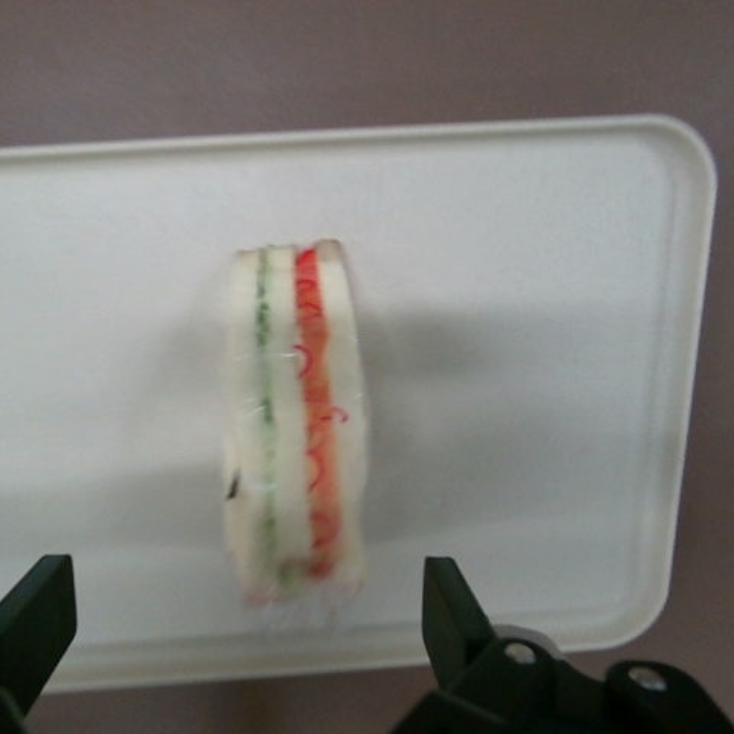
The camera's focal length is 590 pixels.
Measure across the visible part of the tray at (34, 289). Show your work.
Physical size ≈ 27.0 cm
Edges: (269, 135), (297, 671)
Size in pixels = √((297 − 269)² + (671 − 135)²) = 537 px
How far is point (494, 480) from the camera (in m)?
0.294
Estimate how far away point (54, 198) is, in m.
0.254
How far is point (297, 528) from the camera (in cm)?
19.6
